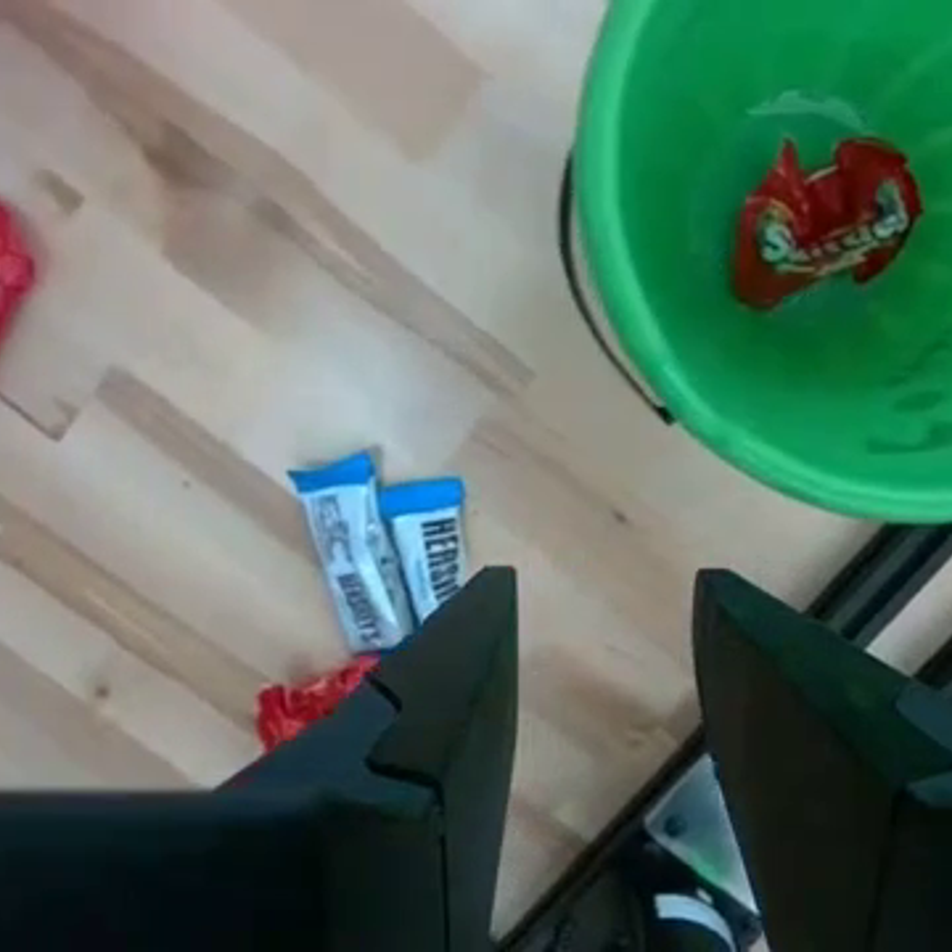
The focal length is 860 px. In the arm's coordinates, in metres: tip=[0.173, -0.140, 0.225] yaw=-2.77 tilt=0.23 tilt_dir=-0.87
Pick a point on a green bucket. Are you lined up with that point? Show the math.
Green bucket: pixel (948, 241)
Going straight down, the gripper lands at: (618, 433)
Gap right in the picture ≈ 0.119 m
Gap up in the picture ≈ 0.074 m
Picture right, in the arm's axes = (cos(yaw), sin(yaw)) = (cos(-2.77), sin(-2.77)) = (-0.932, -0.363)
Picture up, in the arm's axes = (-sin(yaw), cos(yaw)) = (0.363, -0.932)
Move = gap right × picture right + gap up × picture up = 0.119 × (-0.932, -0.363) + 0.074 × (0.363, -0.932) = (-0.084, -0.112) m
Goal = tip + move = (0.173, -0.140) + (-0.084, -0.112) = (0.089, -0.252) m
Length of the move = √((-0.084)² + (-0.112)²) = 0.140 m
Lined up (within 0.02 m)? 0.140 ≥ 0.02, so no
